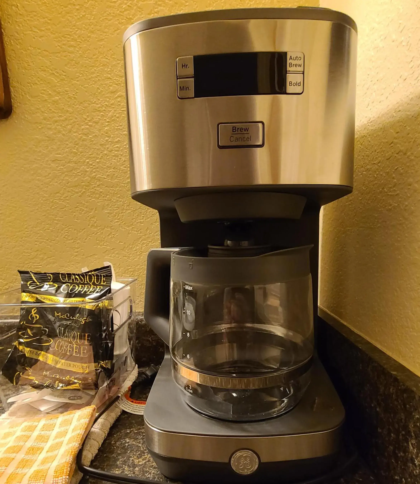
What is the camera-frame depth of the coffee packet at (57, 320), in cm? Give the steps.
Opposite edges: (57, 272), (57, 388)
Actual span parallel to the image plane ≈ 18.9 cm
Span in the image = 388 − 272 = 116 px
Focal length ≈ 340 px
Distance = focal length × actual span ÷ span in the image = 340 × 18.9 ÷ 116 = 55.4 cm
